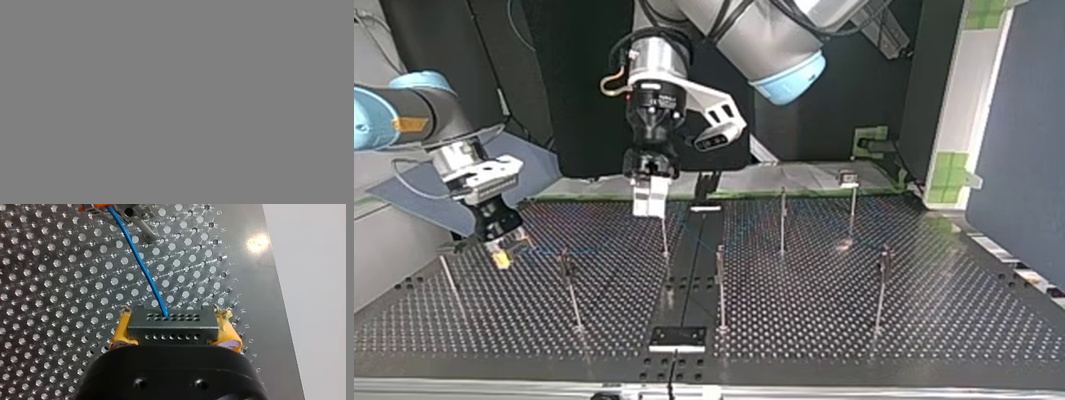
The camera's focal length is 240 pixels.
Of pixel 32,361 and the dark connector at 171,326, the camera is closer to the dark connector at 171,326.
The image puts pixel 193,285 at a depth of 12 in.
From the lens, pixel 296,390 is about 13 in away.
